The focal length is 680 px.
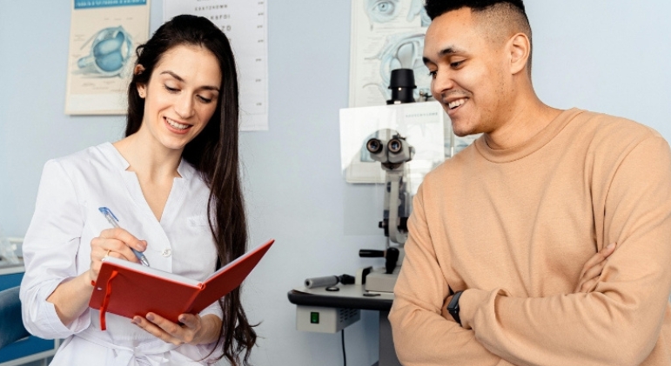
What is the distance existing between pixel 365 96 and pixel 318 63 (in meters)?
0.25

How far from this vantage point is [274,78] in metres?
2.78

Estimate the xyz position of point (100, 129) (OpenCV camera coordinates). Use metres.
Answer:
(-1.07, -0.24, 3.08)

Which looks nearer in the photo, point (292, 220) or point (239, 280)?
point (239, 280)

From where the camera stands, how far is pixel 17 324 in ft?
4.55

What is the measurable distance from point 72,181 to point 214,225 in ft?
1.17

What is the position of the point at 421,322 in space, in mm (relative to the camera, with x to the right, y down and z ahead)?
(184, 297, 1443)

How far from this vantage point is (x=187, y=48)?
165cm

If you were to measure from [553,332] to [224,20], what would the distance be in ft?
6.81

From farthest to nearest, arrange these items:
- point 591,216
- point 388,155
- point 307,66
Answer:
1. point 307,66
2. point 388,155
3. point 591,216

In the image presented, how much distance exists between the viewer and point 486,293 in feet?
4.55

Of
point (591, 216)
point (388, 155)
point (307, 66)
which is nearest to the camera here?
point (591, 216)

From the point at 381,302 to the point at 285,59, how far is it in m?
1.19

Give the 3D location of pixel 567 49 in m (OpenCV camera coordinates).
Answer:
(0.82, -0.47, 2.38)

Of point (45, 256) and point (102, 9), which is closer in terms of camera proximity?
point (45, 256)

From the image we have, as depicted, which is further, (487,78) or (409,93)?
(409,93)

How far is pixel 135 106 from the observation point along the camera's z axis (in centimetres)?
177

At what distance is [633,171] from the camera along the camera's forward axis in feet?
4.27

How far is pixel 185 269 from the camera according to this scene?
1.61 metres

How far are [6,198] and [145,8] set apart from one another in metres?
1.15

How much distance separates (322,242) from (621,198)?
1.56m

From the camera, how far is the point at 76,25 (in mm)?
3112

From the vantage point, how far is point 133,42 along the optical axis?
300cm
